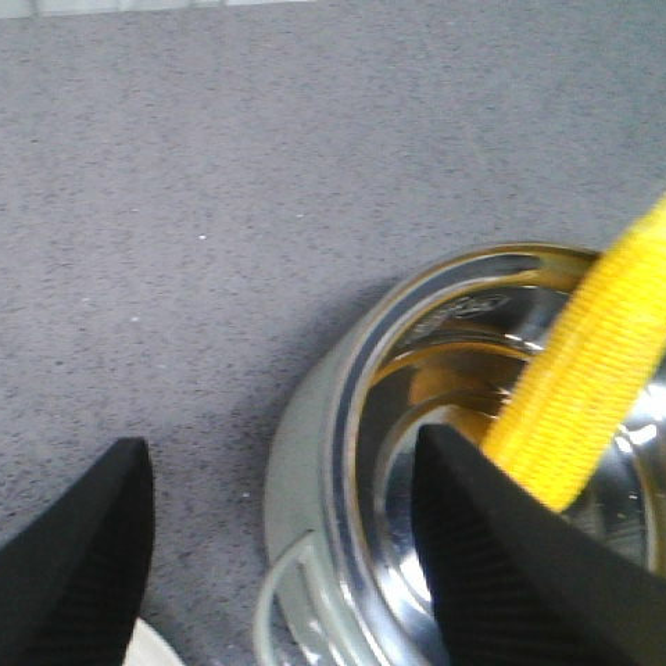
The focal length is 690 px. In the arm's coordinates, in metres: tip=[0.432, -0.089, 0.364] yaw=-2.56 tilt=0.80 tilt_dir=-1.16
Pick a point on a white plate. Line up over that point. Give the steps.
White plate: at (149, 638)
Going straight down, the gripper lands at: (173, 563)
Offset right in the image ≈ -0.011 m
Offset up in the image ≈ -0.036 m
Image right, in the arm's axes = (cos(yaw), sin(yaw)) = (cos(-2.56), sin(-2.56)) = (-0.836, -0.549)
Image up, in the arm's axes = (-sin(yaw), cos(yaw)) = (0.549, -0.836)
Move = offset right × image right + offset up × image up = -0.011 × (-0.836, -0.549) + (-0.036) × (0.549, -0.836) = (-0.011, 0.036) m
New position = tip + move = (0.432, -0.089) + (-0.011, 0.036) = (0.421, -0.053) m
Distance to move = √((-0.011)² + 0.036²) = 0.038 m
Lined up already (within 0.02 m)? 0.038 ≥ 0.02, so no
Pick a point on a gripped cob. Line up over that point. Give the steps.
Gripped cob: at (583, 382)
Going straight down, the gripper lands at: (173, 563)
Offset right in the image ≈ 0.153 m
Offset up in the image ≈ 0.063 m
Image right, in the arm's axes = (cos(yaw), sin(yaw)) = (cos(-2.56), sin(-2.56)) = (-0.836, -0.549)
Image up, in the arm's axes = (-sin(yaw), cos(yaw)) = (0.549, -0.836)
Move = offset right × image right + offset up × image up = 0.153 × (-0.836, -0.549) + 0.063 × (0.549, -0.836) = (-0.093, -0.137) m
New position = tip + move = (0.432, -0.089) + (-0.093, -0.137) = (0.339, -0.226) m
Distance to move = √((-0.093)² + (-0.137)²) = 0.166 m
Lined up already (within 0.02 m)? 0.166 ≥ 0.02, so no
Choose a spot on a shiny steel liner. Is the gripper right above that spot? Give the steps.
Shiny steel liner: at (439, 353)
Going straight down, the gripper lands at: (173, 563)
Offset right in the image ≈ 0.139 m
Offset up in the image ≈ 0.110 m
Image right, in the arm's axes = (cos(yaw), sin(yaw)) = (cos(-2.56), sin(-2.56)) = (-0.836, -0.549)
Image up, in the arm's axes = (-sin(yaw), cos(yaw)) = (0.549, -0.836)
Move = offset right × image right + offset up × image up = 0.139 × (-0.836, -0.549) + 0.110 × (0.549, -0.836) = (-0.056, -0.168) m
New position = tip + move = (0.432, -0.089) + (-0.056, -0.168) = (0.376, -0.257) m
Distance to move = √((-0.056)² + (-0.168)²) = 0.177 m
Lined up (within 0.02 m)? 0.177 ≥ 0.02, so no
